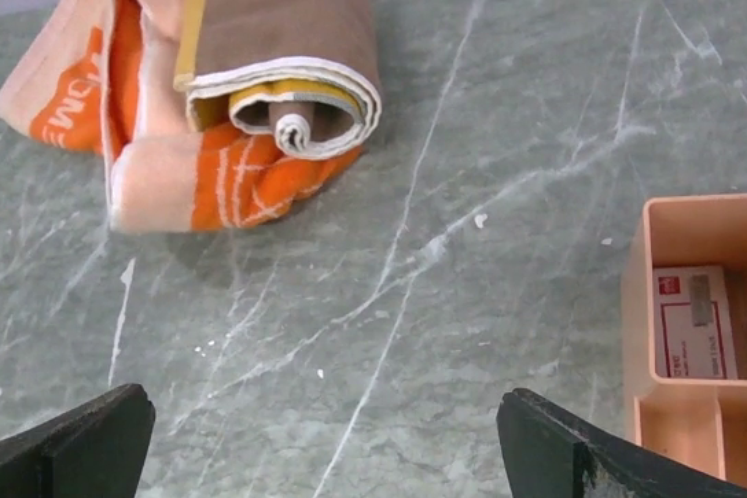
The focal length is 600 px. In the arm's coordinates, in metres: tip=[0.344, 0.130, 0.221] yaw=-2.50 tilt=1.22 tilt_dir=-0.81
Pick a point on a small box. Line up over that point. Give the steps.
Small box: at (690, 323)
Spot straight below the gripper: (447, 475)
Error right in the picture ≈ 0.134 m
Error up in the picture ≈ 0.074 m
Picture right, in the arm's axes = (cos(yaw), sin(yaw)) = (cos(-2.50), sin(-2.50)) = (-0.801, -0.598)
Picture up, in the arm's axes = (-sin(yaw), cos(yaw)) = (0.598, -0.801)
Move = error right × picture right + error up × picture up = 0.134 × (-0.801, -0.598) + 0.074 × (0.598, -0.801) = (-0.063, -0.139) m
Target = tip + move = (0.344, 0.130) + (-0.063, -0.139) = (0.281, -0.009) m
Length of the move = √((-0.063)² + (-0.139)²) = 0.153 m
Already lined up (within 0.02 m)? 0.153 ≥ 0.02, so no
